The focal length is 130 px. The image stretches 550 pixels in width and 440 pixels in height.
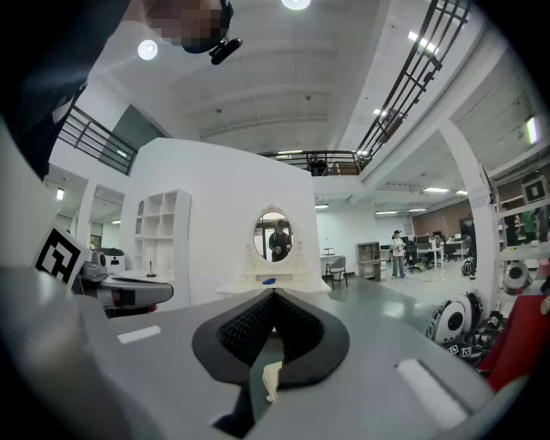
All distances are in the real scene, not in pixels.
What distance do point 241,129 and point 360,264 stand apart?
6580 mm

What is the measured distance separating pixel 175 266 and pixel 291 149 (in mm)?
6151

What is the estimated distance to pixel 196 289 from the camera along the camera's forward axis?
1.440 metres

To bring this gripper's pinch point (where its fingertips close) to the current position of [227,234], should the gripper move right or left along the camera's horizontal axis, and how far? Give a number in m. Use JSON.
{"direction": "left", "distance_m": 0.569}

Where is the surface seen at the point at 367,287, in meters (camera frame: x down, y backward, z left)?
(1.608, -2.619, -2.291)

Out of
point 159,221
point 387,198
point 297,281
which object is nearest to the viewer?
point 297,281

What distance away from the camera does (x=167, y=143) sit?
1.932 metres

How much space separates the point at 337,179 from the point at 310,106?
2.988m

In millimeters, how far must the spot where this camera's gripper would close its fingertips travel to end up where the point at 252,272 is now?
1321

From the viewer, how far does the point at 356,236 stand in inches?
156.54

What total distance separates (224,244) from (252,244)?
13.79 inches

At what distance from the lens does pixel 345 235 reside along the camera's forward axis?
13.187 ft

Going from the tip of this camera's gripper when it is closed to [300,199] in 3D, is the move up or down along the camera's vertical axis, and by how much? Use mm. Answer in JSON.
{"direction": "up", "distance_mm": 324}

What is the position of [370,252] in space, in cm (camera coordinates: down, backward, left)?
(99.8, -374.0, -323.2)

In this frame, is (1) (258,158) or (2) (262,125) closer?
(1) (258,158)

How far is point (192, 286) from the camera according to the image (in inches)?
57.10

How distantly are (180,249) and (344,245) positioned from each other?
4338 millimetres

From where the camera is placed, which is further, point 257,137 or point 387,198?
point 257,137

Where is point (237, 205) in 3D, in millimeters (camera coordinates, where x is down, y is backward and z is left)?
(-208, -1559, 461)

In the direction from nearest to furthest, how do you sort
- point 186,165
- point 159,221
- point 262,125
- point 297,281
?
point 297,281
point 159,221
point 186,165
point 262,125

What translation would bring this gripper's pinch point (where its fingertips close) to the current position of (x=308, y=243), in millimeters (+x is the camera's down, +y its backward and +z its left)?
(179, -1289, -372)

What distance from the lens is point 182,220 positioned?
4.898ft

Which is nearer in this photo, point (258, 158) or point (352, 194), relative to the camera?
point (258, 158)

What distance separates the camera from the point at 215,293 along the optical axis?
140.1 centimetres

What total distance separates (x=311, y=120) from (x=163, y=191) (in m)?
5.221

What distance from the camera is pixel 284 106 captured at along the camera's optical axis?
3.594m

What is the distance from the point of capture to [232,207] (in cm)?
156.3
